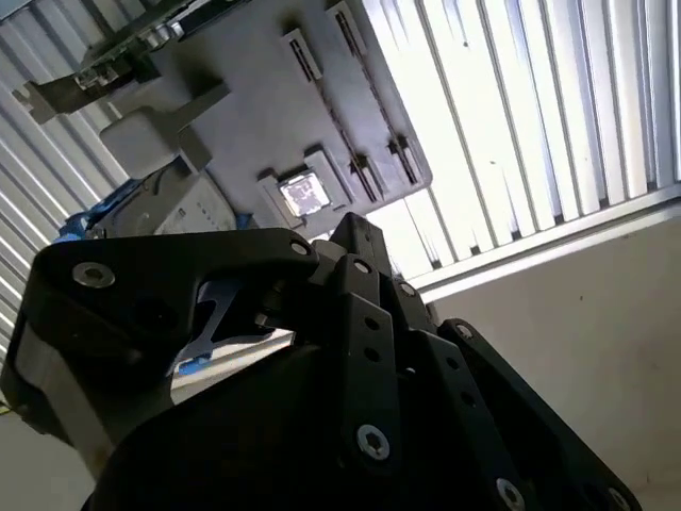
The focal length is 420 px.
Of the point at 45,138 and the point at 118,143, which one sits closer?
the point at 118,143

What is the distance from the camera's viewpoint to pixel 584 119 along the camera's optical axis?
34.0cm

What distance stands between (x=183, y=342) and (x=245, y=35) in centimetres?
29.5

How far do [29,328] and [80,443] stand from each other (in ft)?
0.071

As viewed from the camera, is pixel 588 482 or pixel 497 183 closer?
pixel 588 482

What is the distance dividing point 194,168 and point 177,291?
0.874 ft

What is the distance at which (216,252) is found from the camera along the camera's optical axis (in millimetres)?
94

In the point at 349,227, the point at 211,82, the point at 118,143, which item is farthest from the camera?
the point at 211,82

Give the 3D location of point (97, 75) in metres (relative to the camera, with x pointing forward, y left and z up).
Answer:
(0.252, 0.147, 0.109)

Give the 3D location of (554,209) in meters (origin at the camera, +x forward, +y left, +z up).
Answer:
(0.384, -0.198, 0.042)

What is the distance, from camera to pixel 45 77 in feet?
1.085

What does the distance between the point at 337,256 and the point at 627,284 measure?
0.429 meters

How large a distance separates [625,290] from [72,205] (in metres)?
0.557

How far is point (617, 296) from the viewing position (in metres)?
0.442

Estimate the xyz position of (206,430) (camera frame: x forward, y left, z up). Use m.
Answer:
(0.061, 0.019, -0.026)

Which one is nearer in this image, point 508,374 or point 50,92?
point 508,374

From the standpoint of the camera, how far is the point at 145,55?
1.017 ft

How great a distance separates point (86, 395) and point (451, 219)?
1.173ft

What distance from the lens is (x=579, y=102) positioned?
33.3 cm

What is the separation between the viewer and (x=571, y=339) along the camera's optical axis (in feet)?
1.558

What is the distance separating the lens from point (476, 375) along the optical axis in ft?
0.342

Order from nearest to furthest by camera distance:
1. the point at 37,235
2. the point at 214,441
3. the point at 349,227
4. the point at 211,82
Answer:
the point at 214,441 → the point at 349,227 → the point at 211,82 → the point at 37,235

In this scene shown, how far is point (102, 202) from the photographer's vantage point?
0.242 m
